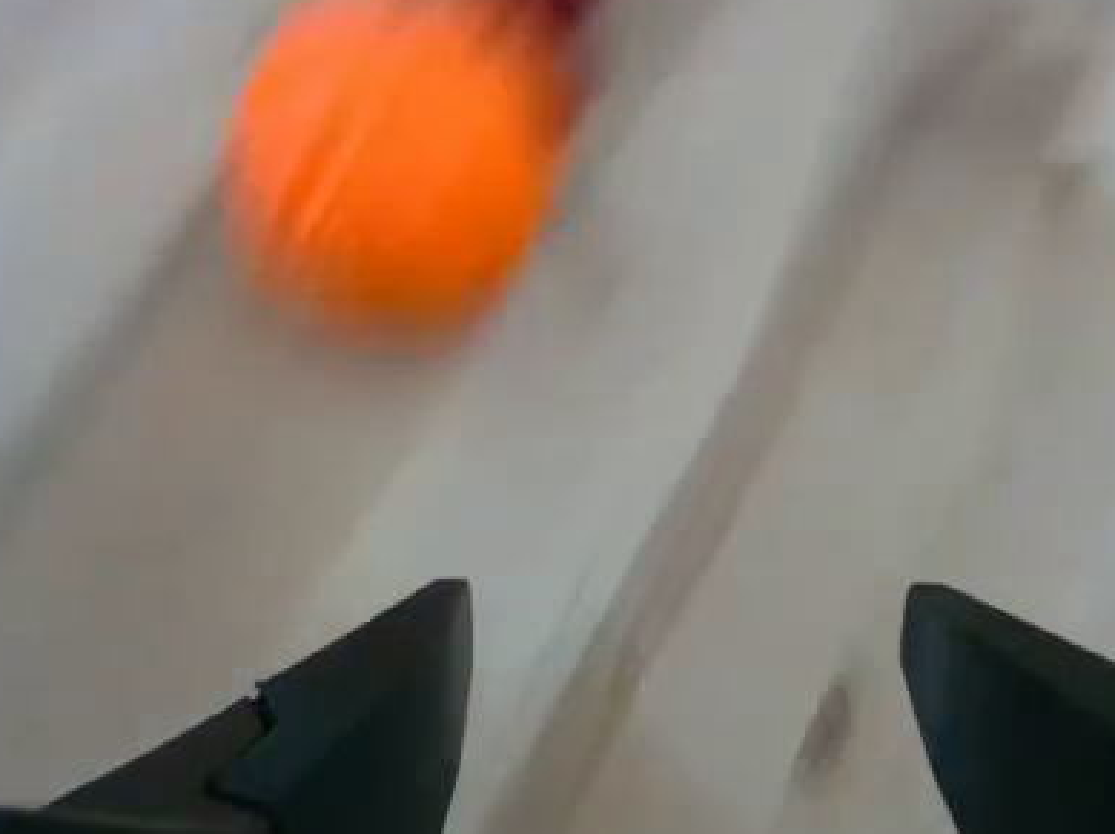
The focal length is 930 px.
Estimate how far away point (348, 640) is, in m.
0.087
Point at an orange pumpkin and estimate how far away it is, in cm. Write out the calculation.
Pixel: (391, 173)
Edge pixels: (236, 123), (556, 176)
Span in the image = √((556 − 236)² + (176 − 123)²) = 324 px
True span ≈ 4.9 cm
Depth = focal length × true span / span in the image = 930 × 4.9 / 324 = 14.1 cm
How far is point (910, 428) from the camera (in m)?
0.190
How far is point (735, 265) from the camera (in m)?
0.186
